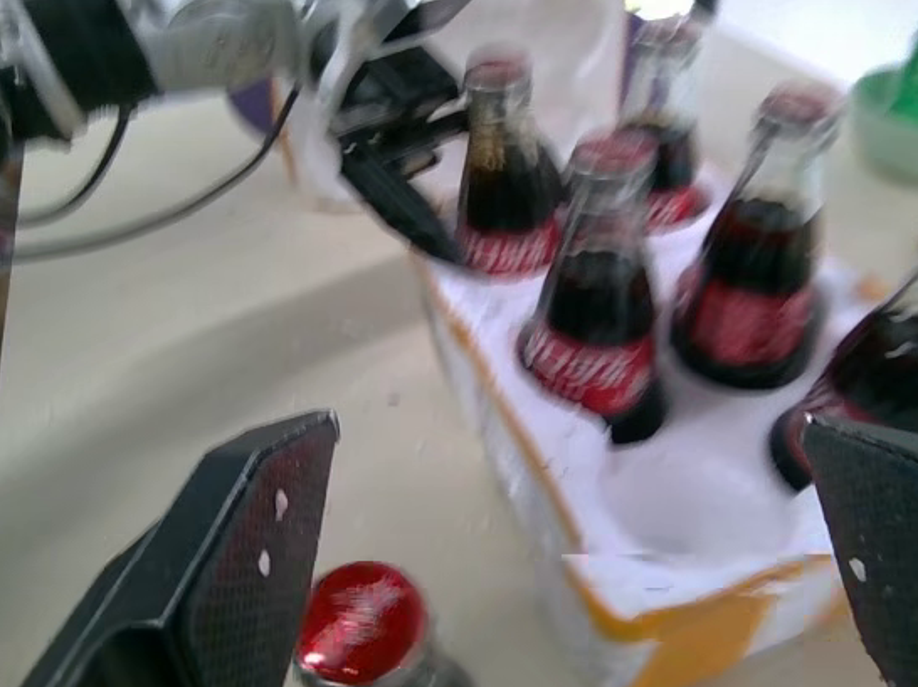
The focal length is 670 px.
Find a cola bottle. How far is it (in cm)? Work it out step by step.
Pixel: (747, 306)
Endpoints: (738, 386), (775, 89)
Apparent size = √((775 − 738)² + (386 − 89)²) = 299 px
Physical size ≈ 12.0 cm
Depth = focal length × physical size ÷ apparent size = 670 × 12.0 ÷ 299 = 26.9 cm
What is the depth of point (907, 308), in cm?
20.8
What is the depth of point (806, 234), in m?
0.26
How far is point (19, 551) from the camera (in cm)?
34.8
